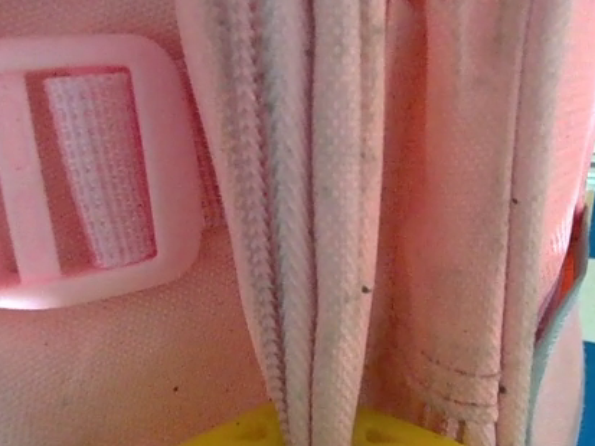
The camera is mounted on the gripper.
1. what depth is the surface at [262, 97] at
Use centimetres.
6.5 cm.
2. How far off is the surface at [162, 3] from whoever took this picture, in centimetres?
7.6 cm.
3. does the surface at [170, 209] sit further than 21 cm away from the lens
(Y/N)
N.
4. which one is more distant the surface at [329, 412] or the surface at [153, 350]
The surface at [153, 350].
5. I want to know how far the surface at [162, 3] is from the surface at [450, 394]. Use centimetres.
6.9 cm.
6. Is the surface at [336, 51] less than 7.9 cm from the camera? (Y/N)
Y.
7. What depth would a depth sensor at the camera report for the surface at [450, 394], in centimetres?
8.4 cm.
